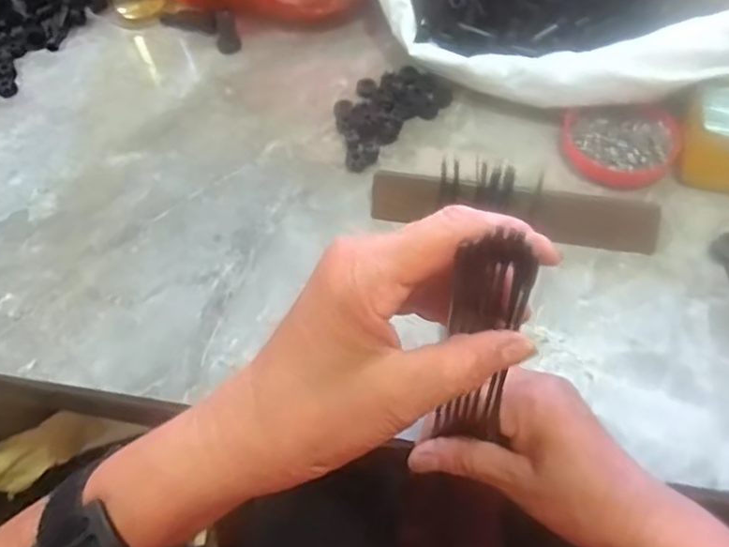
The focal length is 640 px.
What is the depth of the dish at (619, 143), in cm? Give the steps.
Opposite edges: (558, 146), (679, 146)
Real size ≈ 10.0 cm
Apparent size = 679 - 558 = 121 px
Depth = focal length * real size / apparent size = 640 * 10.0 / 121 = 52.9 cm
